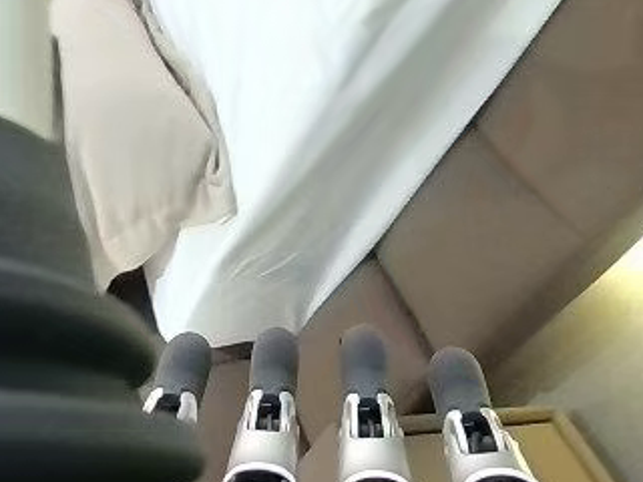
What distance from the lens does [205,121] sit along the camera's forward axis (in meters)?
0.755

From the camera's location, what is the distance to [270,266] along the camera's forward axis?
777 mm

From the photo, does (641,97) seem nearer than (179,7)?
Yes

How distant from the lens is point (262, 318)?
85.5cm

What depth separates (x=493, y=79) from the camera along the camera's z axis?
2.096 ft

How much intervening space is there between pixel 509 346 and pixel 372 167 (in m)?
0.238

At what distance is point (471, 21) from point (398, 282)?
0.929ft

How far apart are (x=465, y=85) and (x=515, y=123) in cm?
6.3

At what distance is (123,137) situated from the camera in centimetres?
76.4

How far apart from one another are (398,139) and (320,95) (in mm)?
109

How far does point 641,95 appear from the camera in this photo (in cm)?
54.6

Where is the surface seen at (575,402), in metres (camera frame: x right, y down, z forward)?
(0.287, 0.184, 0.761)

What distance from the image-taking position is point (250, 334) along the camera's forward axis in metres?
0.877

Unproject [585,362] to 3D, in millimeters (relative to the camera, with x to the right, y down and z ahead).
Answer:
(296, 137, 755)

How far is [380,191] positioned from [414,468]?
0.299 m

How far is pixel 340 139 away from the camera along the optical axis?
0.658 metres

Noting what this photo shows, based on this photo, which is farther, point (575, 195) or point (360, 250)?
point (360, 250)

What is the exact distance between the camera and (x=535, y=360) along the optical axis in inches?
29.39

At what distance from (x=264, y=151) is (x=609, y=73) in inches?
12.81

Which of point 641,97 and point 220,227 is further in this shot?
point 220,227

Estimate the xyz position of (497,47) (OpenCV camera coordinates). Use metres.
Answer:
(0.163, -0.184, 0.620)
